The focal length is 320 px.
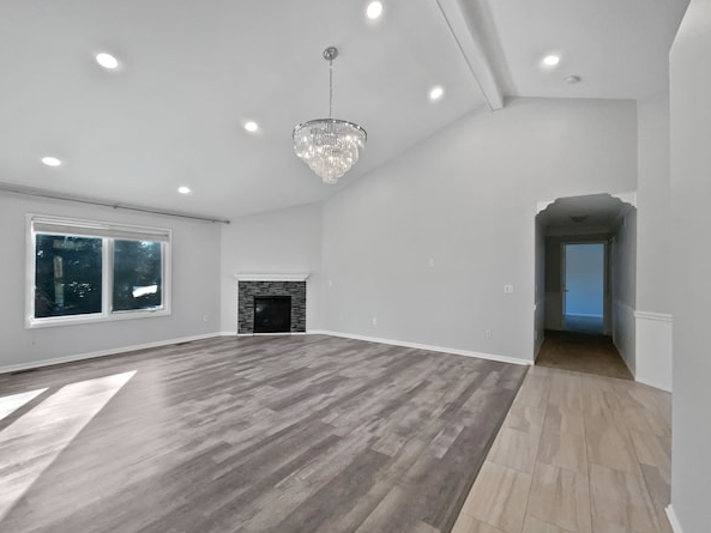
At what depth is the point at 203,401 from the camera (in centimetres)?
327

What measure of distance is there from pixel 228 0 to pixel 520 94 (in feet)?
12.8

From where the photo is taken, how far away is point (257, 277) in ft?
22.9

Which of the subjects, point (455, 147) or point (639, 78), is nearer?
point (639, 78)

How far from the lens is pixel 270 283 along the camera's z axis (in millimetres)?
7033

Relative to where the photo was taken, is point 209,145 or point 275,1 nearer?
point 275,1

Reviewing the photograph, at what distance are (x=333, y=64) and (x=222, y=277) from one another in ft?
16.4

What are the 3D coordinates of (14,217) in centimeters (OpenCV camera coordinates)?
(-470, -67, 444)

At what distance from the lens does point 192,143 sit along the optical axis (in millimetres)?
4191

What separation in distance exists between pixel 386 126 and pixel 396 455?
4441 mm

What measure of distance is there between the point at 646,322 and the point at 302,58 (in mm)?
5004

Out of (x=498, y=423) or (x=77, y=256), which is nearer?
(x=498, y=423)

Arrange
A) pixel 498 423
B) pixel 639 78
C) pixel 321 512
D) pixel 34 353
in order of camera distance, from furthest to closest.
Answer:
pixel 34 353
pixel 639 78
pixel 498 423
pixel 321 512

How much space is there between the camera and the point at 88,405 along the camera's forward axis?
10.6ft

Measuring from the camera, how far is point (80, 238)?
514 cm

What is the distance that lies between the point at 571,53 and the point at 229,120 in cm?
389

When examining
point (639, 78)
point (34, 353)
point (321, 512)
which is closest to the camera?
point (321, 512)

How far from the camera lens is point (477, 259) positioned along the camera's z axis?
5.00 m

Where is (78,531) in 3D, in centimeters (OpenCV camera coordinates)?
(-143, 138, 163)

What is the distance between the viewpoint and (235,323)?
697cm

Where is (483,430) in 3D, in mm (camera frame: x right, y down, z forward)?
(1095, 1402, 2660)

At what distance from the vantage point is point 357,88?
401 cm

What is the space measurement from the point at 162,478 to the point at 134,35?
11.3ft
